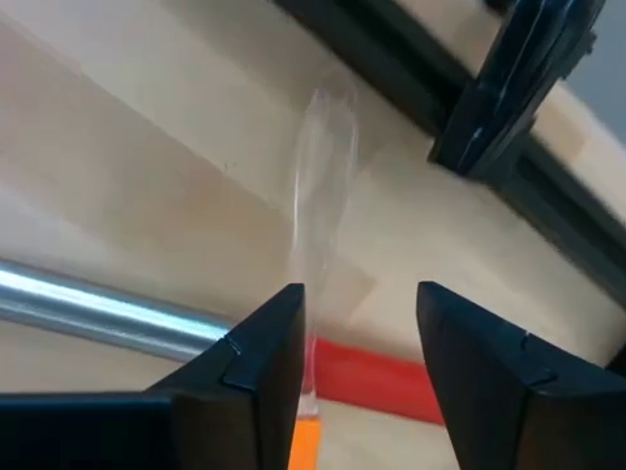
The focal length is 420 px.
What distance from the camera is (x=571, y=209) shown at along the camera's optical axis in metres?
0.145

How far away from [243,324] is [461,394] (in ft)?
0.147

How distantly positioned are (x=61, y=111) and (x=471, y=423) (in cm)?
14.1

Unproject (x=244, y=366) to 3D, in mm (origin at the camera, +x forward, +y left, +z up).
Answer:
(66, 10, -20)

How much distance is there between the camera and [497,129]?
0.390ft

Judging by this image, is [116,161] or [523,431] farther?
[116,161]

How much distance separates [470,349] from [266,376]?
0.038m

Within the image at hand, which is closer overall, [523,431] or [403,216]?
[523,431]

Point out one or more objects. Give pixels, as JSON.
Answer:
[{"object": "clear handle", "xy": [321, 156]}]

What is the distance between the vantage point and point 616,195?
154 millimetres

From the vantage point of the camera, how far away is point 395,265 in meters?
0.162

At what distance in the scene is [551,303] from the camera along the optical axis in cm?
17.5

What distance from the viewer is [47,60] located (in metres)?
0.129

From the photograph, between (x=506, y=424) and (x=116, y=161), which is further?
(x=116, y=161)

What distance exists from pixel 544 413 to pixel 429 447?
15.4 cm

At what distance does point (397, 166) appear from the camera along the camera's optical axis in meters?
0.150

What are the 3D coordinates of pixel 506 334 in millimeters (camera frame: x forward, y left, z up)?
(76, -35, -18)

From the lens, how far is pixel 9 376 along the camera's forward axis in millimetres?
158
